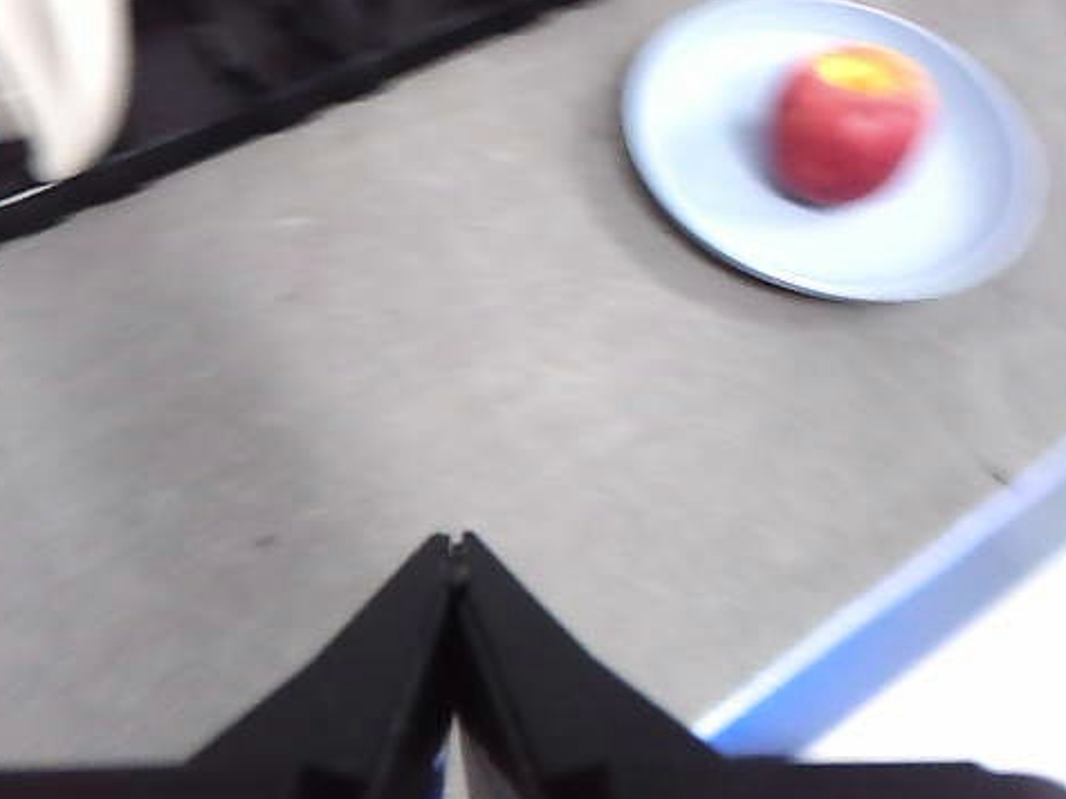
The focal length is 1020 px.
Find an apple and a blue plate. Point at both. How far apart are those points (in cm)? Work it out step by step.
Apple: pixel (856, 106), depth ≈ 46.9 cm
Blue plate: pixel (957, 214), depth ≈ 51.3 cm
Offset in the image plane ≈ 8.0 cm
Depth offset = 51.3 - 46.9 = 4.4 cm
Straight-line distance = sqrt(offset in the image plane^2 + depth offset^2) = sqrt(8.0^2 + 4.4^2) = 9.1 cm
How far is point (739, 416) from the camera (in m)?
0.46
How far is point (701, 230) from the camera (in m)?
0.49
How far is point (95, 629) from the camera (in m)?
0.40
